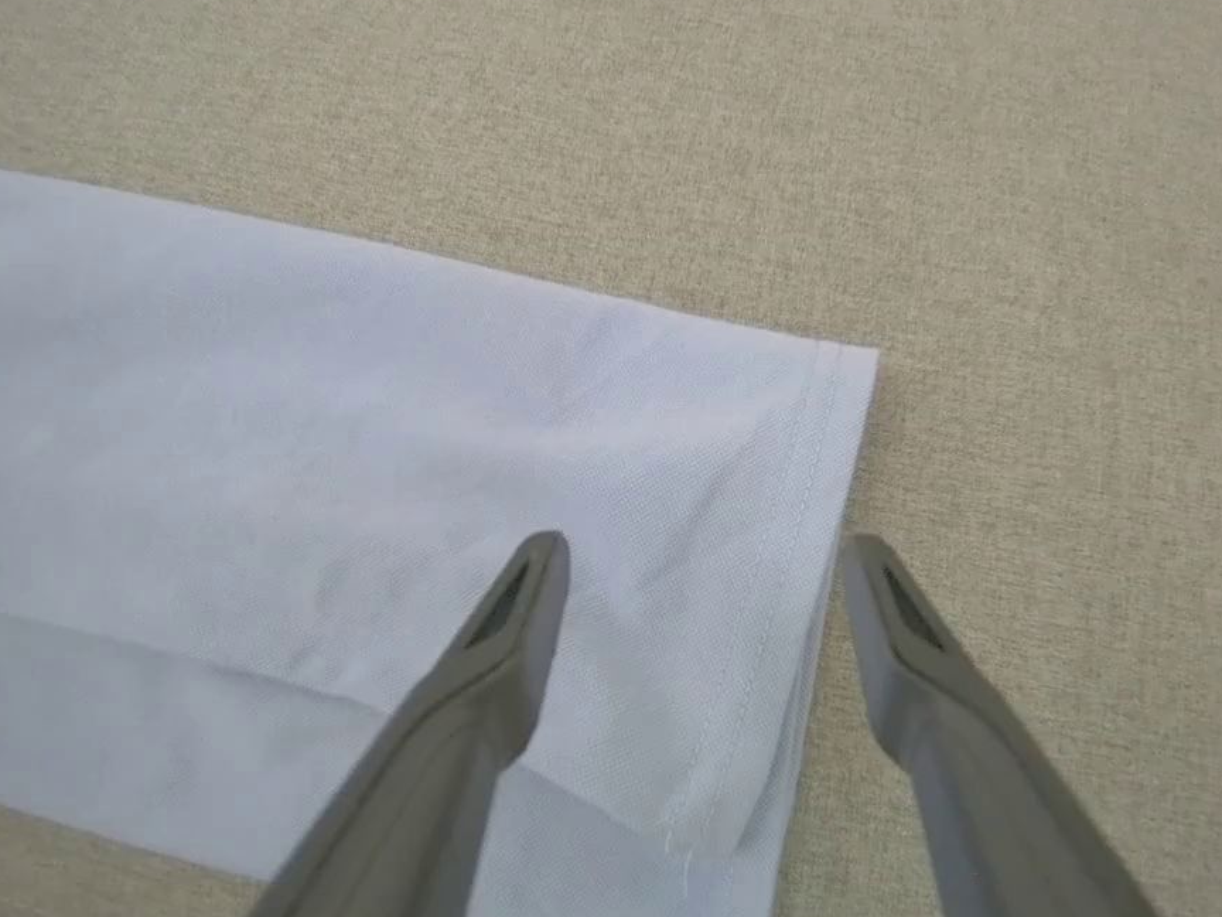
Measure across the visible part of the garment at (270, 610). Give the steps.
Physical span ~ 17.3 cm
Edge pixels: (215, 866), (351, 239)
Span in the image = sqrt((351 - 215)**2 + (866 - 239)**2) = 642 px
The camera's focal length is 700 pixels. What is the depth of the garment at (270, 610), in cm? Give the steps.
Distance = focal length * physical span / span in the image = 700 * 17.3 / 642 = 18.9 cm
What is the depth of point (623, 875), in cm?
17.4
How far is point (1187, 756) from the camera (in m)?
0.179
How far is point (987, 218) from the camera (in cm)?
22.4
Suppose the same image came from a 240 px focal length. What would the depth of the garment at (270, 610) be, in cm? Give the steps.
Distance = focal length * physical span / span in the image = 240 * 17.3 / 642 = 6.5 cm
